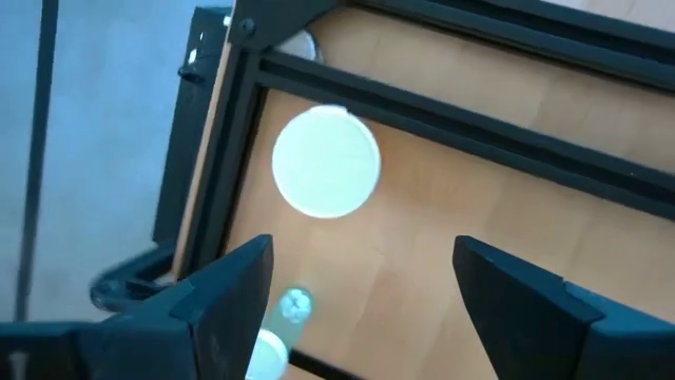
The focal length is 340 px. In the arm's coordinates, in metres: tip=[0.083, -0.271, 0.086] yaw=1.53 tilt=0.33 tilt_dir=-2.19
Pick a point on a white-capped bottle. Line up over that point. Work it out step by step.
White-capped bottle: pixel (326, 162)
Spot straight below the gripper: (397, 191)
Gap right in the image ≈ -0.023 m
Gap up in the image ≈ 0.023 m
Image right, in the arm's axes = (cos(yaw), sin(yaw)) = (cos(1.53), sin(1.53)) = (0.041, 0.999)
Image up, in the arm's axes = (-sin(yaw), cos(yaw)) = (-0.999, 0.041)
Move = gap right × image right + gap up × image up = -0.023 × (0.041, 0.999) + 0.023 × (-0.999, 0.041) = (-0.024, -0.022) m
Target = tip + move = (0.083, -0.271) + (-0.024, -0.022) = (0.059, -0.293) m
Length of the move = √((-0.024)² + (-0.022)²) = 0.033 m
Lined up before moving (within 0.02 m)? 0.033 ≥ 0.02, so no
